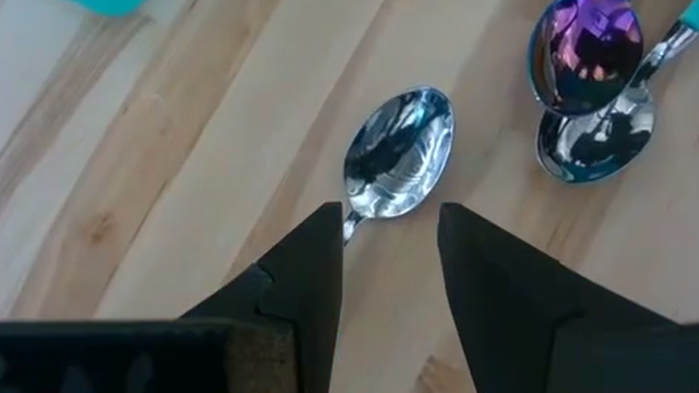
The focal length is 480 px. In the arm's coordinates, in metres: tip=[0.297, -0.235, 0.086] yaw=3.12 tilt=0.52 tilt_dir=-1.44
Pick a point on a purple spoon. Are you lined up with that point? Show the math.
Purple spoon: pixel (585, 49)
Going straight down, the gripper lands at: (392, 222)
Gap right in the image ≈ 0.074 m
Gap up in the image ≈ 0.065 m
Image right, in the arm's axes = (cos(yaw), sin(yaw)) = (cos(3.12), sin(3.12)) = (-1.000, 0.022)
Image up, in the arm's axes = (-sin(yaw), cos(yaw)) = (-0.022, -1.000)
Move = gap right × image right + gap up × image up = 0.074 × (-1.000, 0.022) + 0.065 × (-0.022, -1.000) = (-0.075, -0.063) m
New position = tip + move = (0.297, -0.235) + (-0.075, -0.063) = (0.222, -0.298) m
Length of the move = √((-0.075)² + (-0.063)²) = 0.098 m
Lined up (within 0.02 m)? 0.098 ≥ 0.02, so no
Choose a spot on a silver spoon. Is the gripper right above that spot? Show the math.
Silver spoon: pixel (399, 154)
Going straight down, the gripper lands at: (392, 222)
Gap right in the image ≈ 0.003 m
Gap up in the image ≈ 0.028 m
Image right, in the arm's axes = (cos(yaw), sin(yaw)) = (cos(3.12), sin(3.12)) = (-1.000, 0.022)
Image up, in the arm's axes = (-sin(yaw), cos(yaw)) = (-0.022, -1.000)
Move = gap right × image right + gap up × image up = 0.003 × (-1.000, 0.022) + 0.028 × (-0.022, -1.000) = (-0.004, -0.028) m
New position = tip + move = (0.297, -0.235) + (-0.004, -0.028) = (0.293, -0.263) m
Length of the move = √((-0.004)² + (-0.028)²) = 0.028 m
Lined up (within 0.02 m)? 0.028 ≥ 0.02, so no
